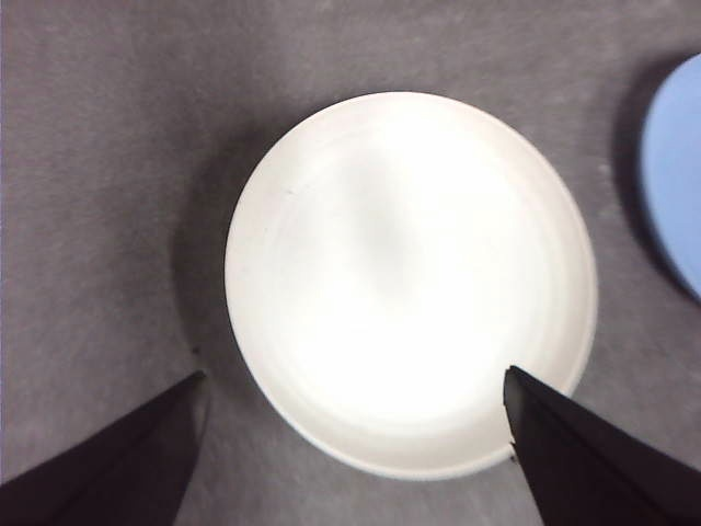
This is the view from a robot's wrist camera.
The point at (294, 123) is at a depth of 30 centimetres.
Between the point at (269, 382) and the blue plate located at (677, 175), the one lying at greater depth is the blue plate located at (677, 175).
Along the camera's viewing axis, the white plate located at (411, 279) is 29 centimetres out.
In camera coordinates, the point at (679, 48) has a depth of 36 centimetres.
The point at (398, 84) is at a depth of 31 centimetres.
